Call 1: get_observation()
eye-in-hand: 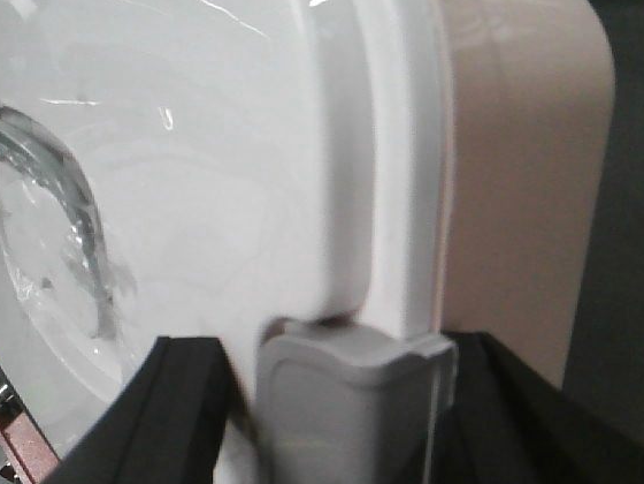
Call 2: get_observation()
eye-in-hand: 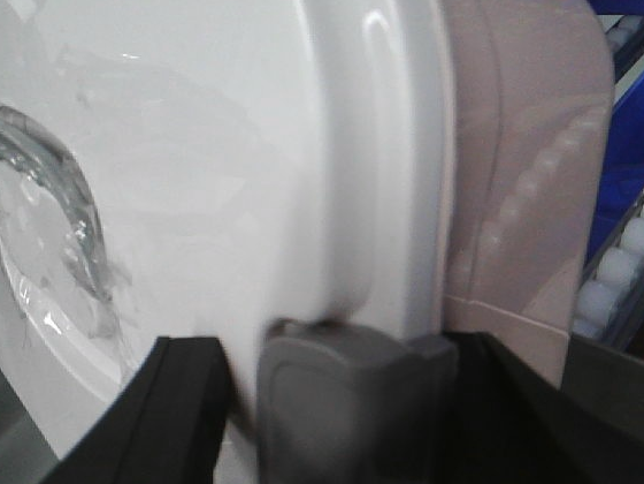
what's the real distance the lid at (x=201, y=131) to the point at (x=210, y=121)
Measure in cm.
0.4 cm
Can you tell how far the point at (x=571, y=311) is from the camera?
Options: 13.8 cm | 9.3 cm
13.8 cm
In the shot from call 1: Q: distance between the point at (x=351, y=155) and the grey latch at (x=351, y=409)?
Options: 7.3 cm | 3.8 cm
3.8 cm
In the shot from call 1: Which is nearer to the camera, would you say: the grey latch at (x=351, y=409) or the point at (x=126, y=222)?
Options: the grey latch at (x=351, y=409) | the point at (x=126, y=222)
the grey latch at (x=351, y=409)
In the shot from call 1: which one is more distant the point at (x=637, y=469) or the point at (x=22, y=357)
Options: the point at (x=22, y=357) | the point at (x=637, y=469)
the point at (x=22, y=357)
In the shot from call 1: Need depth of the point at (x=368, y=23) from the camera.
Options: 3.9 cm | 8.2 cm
8.2 cm
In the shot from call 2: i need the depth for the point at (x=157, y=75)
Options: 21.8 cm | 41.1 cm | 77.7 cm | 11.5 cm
11.5 cm
